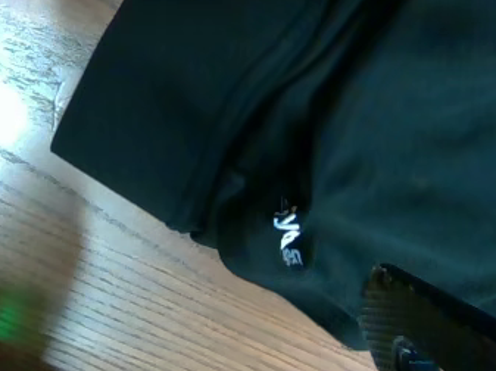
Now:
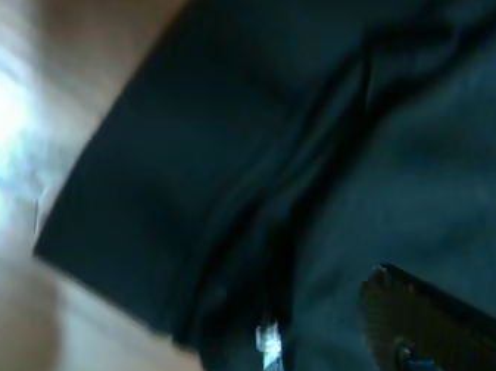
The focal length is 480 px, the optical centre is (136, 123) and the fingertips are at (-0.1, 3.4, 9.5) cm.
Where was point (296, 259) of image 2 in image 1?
[314, 150]
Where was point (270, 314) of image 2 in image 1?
[287, 201]
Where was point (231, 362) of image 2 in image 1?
[250, 250]
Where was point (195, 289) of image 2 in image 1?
[212, 182]
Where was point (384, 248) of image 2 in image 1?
[404, 138]
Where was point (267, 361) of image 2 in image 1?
[284, 241]
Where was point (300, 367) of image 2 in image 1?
[318, 254]
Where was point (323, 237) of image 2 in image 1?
[343, 125]
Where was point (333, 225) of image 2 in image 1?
[353, 113]
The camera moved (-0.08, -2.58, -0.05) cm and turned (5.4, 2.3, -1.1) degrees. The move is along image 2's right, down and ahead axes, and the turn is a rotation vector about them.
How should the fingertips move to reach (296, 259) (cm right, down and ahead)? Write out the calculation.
Match in image 1: (314, 150)
Lens distortion: small
With the camera's turn undone = (314, 150) rotated by (-5.4, -2.3, 1.1) degrees = (293, 198)
Shift in y = 198 − 259 = -61 px
Pixels from centre = 198 − 123 = 75 px
Depth = (focal length × move down − pixels from centre × move ahead) ÷ shift = (480 × (-2.58) − 75 × (-0.05)) ÷ (-61) = (-1238.4 − (-3.75)) ÷ (-61) = -1234.65 ÷ (-61) = 20.2 cm
Right of the camera = (x − centre x) × depth ÷ focal length = (296 − 136) × 20.2 ÷ 480 = 6.7 cm
Down from the camera = (y − centre y) × depth ÷ focal length = (259 − 123) × 20.2 ÷ 480 = 5.7 cm
From the fingertips = (right, down, depth) − fingertips = (6.7, 5.7, 20.2) − (-0.1, 3.4, 9.5) = (6.8, 2.3, 10.7) cm
Is that point where the fingertips would close? no
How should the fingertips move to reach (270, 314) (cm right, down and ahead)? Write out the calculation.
Match in image 1: (287, 201)
Lens distortion: small
With the camera's turn undone = (287, 201) rotated by (-5.4, -2.3, 1.1) degrees = (267, 250)
Shift in y = 250 − 314 = -64 px
Pixels from centre = 250 − 123 = 127 px
Depth = (focal length × move down − pixels from centre × move ahead) ÷ shift = (480 × (-2.58) − 127 × (-0.05)) ÷ (-64) = (-1238.4 − (-6.35)) ÷ (-64) = -1232.05 ÷ (-64) = 19.3 cm
Right of the camera = (x − centre x) × depth ÷ focal length = (270 − 136) × 19.3 ÷ 480 = 5.4 cm
Down from the camera = (y − centre y) × depth ÷ focal length = (314 − 123) × 19.3 ÷ 480 = 7.7 cm
From the fingertips = (right, down, depth) − fingertips = (5.4, 7.7, 19.3) − (-0.1, 3.4, 9.5) = (5.5, 4.3, 9.8) cm
Is that point where the fingertips would close? no
